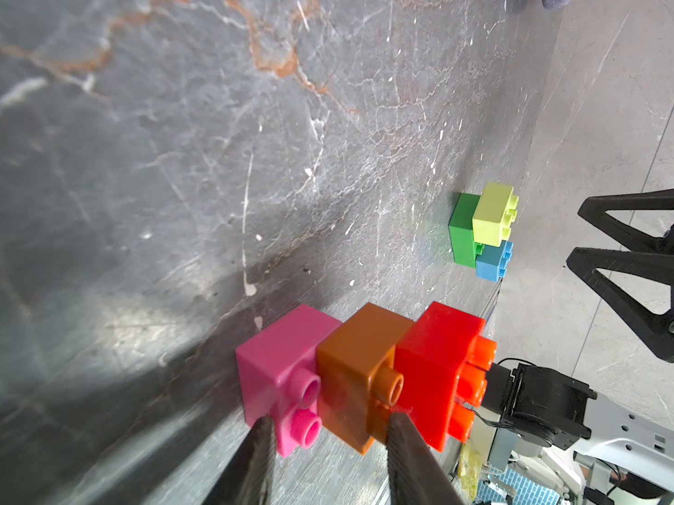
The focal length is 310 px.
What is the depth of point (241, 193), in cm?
8.3
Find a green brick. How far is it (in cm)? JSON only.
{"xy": [466, 248], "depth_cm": 26.9}
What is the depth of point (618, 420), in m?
0.370
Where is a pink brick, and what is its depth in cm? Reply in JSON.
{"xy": [281, 381], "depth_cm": 8.7}
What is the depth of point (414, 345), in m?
0.097
